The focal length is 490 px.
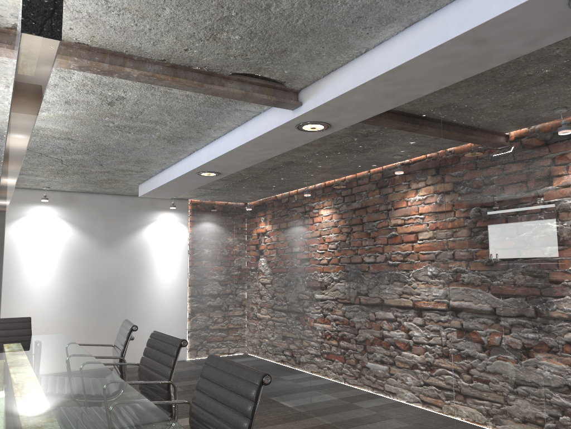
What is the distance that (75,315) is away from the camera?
5.93 m

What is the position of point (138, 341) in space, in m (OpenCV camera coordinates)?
(-1.87, 1.60, 6.27)

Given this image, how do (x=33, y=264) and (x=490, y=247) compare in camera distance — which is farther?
(x=33, y=264)

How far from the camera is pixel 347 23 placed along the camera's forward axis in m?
1.98

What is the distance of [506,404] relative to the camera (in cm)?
254

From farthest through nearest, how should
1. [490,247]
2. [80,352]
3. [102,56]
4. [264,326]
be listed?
[264,326]
[80,352]
[490,247]
[102,56]

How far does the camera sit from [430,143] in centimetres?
308

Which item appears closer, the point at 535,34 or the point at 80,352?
the point at 535,34

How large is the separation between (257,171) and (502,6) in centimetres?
345

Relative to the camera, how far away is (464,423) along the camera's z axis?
9.06ft

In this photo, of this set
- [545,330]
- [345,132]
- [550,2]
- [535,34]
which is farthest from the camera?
[345,132]

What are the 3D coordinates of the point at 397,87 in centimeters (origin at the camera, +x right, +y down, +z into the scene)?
(53, -59, 231)

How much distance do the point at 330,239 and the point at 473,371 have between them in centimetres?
152

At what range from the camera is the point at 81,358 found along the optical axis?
2.66m

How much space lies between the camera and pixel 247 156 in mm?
3663

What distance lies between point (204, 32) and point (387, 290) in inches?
81.9

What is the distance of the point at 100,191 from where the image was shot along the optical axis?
609cm

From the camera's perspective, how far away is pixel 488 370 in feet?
8.68

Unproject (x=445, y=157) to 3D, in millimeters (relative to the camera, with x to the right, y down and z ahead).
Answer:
(960, -343, 2971)

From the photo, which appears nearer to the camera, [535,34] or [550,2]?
[550,2]

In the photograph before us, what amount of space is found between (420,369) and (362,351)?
21.8 inches

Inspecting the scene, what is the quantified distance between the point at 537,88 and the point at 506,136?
10.9 inches

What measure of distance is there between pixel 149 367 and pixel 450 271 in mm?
1781
